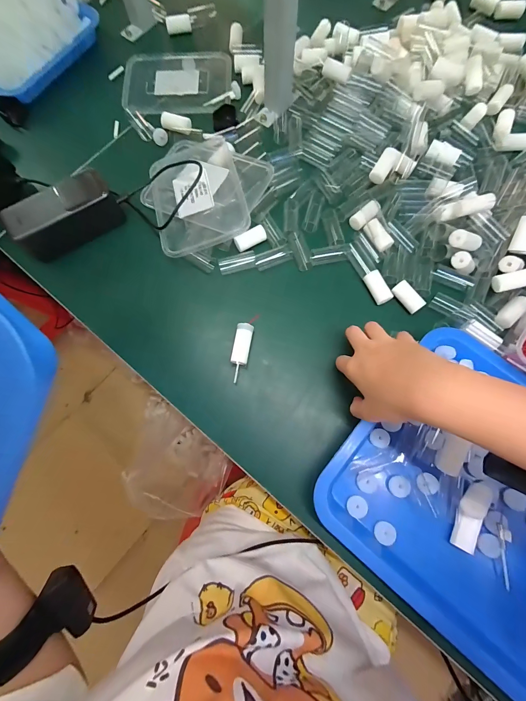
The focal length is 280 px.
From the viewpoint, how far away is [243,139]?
0.413 meters

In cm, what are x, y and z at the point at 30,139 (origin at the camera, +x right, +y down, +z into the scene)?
(-36.8, -33.3, 44.3)

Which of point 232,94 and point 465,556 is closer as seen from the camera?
point 465,556

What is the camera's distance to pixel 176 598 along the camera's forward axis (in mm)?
364

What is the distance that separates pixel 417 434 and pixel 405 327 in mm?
134

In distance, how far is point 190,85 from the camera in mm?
456

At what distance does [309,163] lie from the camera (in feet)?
1.325

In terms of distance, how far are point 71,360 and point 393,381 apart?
109.8cm

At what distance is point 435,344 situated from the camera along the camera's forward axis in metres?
0.321

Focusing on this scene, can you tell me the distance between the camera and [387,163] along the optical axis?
38.0cm

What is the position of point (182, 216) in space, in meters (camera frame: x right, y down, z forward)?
(-0.106, -0.178, 0.373)

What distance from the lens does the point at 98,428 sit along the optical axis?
110.0 cm

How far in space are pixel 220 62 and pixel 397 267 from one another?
0.454 m

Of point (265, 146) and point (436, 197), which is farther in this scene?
point (265, 146)

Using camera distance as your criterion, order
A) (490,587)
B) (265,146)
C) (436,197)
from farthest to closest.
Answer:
(265,146) → (436,197) → (490,587)

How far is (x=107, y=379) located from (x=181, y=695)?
1033 millimetres

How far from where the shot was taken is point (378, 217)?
0.375 meters

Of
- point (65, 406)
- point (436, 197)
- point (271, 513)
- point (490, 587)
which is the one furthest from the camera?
point (65, 406)

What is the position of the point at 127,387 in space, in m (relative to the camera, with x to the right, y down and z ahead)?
(-0.536, 0.147, 1.109)

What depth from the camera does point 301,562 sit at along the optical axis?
41.5cm

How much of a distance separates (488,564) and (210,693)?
28.7cm

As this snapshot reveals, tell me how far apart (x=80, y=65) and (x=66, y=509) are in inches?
52.27

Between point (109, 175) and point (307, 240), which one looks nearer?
point (307, 240)
